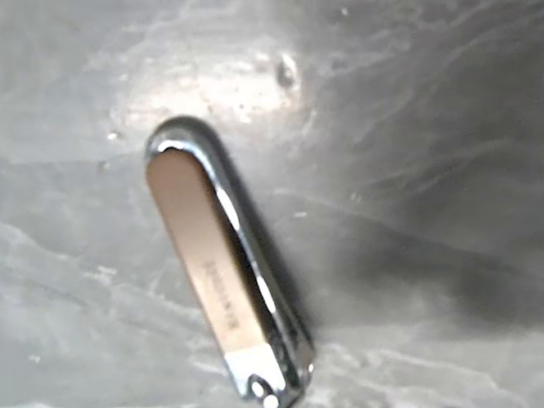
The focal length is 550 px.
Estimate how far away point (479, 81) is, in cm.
8.5
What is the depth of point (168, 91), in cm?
9.1
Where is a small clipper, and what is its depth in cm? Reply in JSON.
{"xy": [267, 350], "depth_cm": 11.2}
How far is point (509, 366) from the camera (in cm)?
11.5
